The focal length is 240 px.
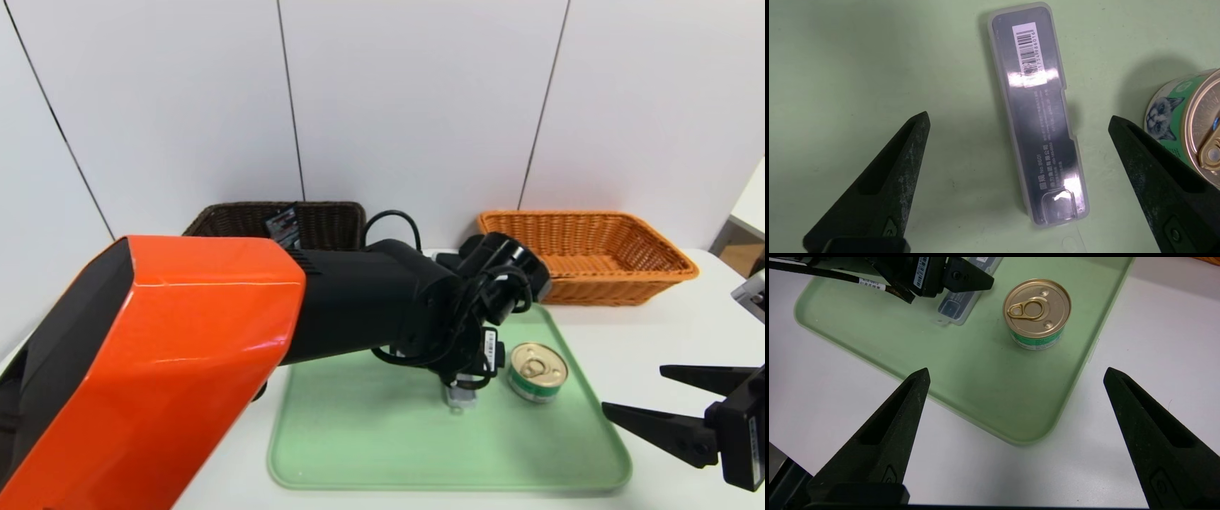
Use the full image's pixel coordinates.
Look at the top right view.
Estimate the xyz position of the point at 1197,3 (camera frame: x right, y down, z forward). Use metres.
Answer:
(0.129, -0.078, 0.150)

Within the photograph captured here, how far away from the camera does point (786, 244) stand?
14.6 cm

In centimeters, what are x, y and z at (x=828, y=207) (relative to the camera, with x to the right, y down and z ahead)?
(-10.0, 4.9, 14.6)

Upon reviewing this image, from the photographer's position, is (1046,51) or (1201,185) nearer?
(1201,185)

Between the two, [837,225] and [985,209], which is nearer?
[837,225]

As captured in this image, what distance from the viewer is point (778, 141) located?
14.3cm

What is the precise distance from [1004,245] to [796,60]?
0.17 meters

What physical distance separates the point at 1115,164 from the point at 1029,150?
0.203 ft

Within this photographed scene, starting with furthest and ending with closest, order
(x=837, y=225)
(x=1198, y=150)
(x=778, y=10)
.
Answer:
(x=778, y=10) > (x=1198, y=150) > (x=837, y=225)

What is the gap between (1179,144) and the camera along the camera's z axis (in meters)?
0.12

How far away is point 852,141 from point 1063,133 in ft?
0.41

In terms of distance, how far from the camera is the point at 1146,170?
8.8cm

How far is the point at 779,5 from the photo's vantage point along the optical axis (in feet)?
0.46

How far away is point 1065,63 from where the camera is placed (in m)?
0.15

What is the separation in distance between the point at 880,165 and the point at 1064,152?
94mm

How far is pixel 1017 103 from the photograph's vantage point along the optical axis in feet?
0.44

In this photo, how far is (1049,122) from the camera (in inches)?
5.28
